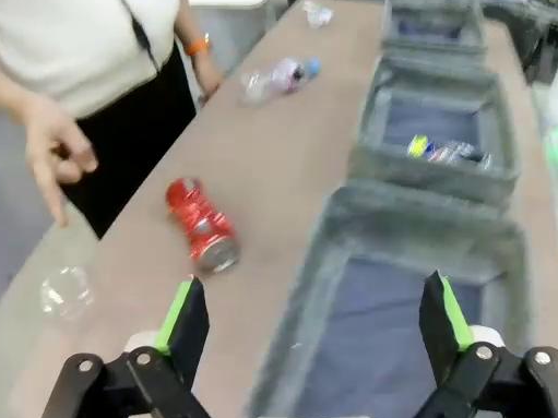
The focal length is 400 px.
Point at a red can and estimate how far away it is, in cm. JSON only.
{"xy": [208, 229], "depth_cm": 43.6}
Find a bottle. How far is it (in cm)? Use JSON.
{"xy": [291, 73], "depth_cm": 68.5}
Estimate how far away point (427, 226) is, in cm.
42.4
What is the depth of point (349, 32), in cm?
88.9
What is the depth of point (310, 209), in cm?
51.1
